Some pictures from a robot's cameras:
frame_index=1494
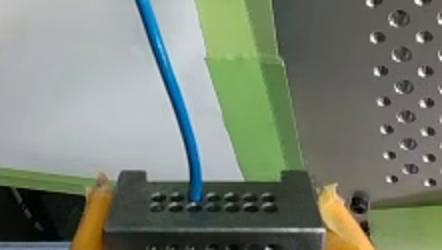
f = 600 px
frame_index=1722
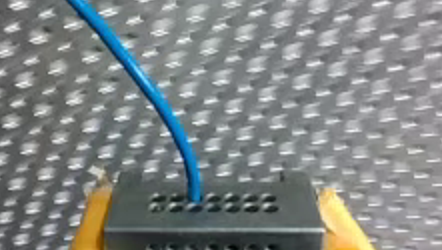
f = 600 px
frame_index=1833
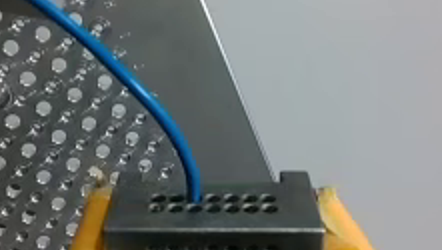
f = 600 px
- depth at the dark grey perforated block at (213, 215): 4.5 inches.
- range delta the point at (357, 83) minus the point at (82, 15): 26.4 inches.
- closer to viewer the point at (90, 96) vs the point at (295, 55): The point at (90, 96).
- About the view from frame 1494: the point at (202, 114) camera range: 14.2 inches.
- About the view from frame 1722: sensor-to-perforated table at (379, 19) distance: 12.5 inches.
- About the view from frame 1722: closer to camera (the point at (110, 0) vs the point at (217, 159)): The point at (110, 0).
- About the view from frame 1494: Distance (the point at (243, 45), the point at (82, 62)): 4.5 inches.
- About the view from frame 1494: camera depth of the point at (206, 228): 4.3 inches.
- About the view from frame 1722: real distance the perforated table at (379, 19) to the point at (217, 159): 4.8 inches.
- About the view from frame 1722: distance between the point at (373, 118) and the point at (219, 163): 3.7 inches.
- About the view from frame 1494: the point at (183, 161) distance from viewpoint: 15.9 inches.
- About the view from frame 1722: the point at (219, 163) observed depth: 14.3 inches.
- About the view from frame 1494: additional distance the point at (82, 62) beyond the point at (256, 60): 2.2 inches.
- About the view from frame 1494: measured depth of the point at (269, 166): 14.8 inches.
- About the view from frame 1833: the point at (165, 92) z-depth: 14.6 inches.
